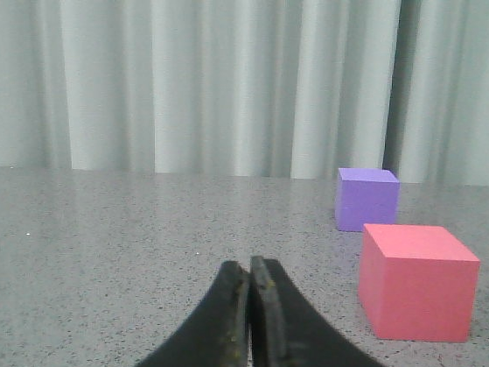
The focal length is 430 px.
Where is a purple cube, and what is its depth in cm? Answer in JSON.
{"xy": [366, 197], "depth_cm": 46.9}
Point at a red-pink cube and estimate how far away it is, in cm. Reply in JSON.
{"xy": [419, 273], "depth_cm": 27.7}
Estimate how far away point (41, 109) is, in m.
0.744
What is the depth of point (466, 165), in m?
0.713
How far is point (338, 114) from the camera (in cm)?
70.9
